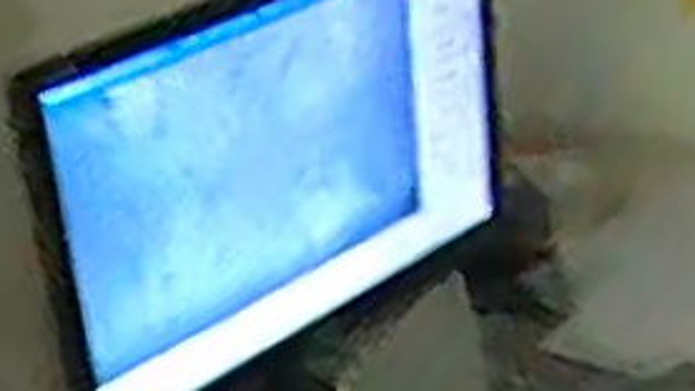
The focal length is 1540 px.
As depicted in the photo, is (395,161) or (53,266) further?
(395,161)

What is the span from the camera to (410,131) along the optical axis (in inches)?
48.75

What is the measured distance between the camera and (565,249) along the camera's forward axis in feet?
4.549

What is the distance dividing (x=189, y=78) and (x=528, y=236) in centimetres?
44.5

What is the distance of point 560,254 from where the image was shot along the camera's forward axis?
138.9 centimetres

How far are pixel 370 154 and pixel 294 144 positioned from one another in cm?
9.7

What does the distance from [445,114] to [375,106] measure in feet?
0.245

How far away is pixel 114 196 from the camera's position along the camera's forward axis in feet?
3.406

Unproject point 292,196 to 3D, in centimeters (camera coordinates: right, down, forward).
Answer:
(-4.0, 0.1, 112.5)

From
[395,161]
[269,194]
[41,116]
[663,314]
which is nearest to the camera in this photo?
[41,116]

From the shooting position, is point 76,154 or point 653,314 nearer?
point 76,154

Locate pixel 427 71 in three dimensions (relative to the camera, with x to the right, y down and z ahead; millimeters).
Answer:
(63, -97, 1200)

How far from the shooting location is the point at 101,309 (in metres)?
1.052

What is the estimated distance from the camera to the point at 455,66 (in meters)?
1.204

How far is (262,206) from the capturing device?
43.57 inches

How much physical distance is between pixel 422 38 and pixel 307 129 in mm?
125

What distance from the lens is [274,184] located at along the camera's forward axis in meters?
1.107

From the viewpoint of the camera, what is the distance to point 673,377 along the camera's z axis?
116.3 cm

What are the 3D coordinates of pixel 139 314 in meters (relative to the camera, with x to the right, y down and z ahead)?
(-0.144, 0.082, 1.066)

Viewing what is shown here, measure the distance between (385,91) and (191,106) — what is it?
19.6 centimetres

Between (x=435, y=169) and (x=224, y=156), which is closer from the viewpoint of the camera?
(x=224, y=156)

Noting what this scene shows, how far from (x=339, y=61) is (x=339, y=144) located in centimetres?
7.2

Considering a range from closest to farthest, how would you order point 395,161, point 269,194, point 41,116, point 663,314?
point 41,116, point 269,194, point 395,161, point 663,314
